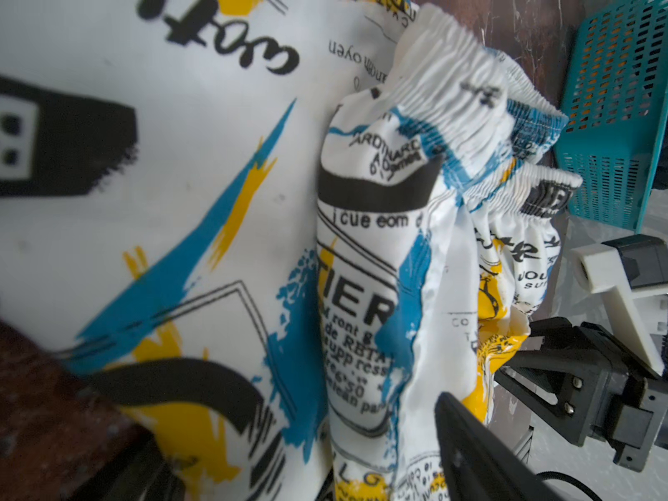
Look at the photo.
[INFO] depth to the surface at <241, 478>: 80 mm.
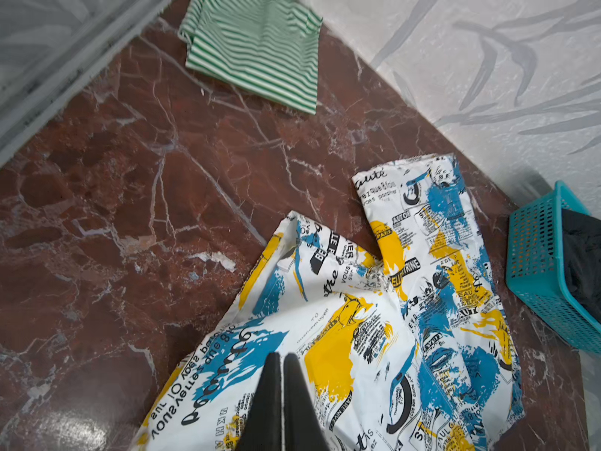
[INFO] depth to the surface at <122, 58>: 293 mm.
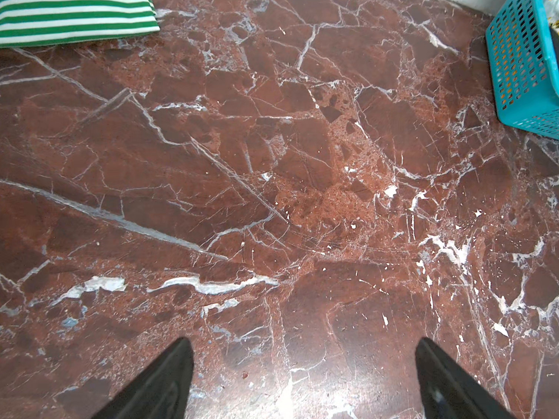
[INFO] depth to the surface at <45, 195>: 256 mm.
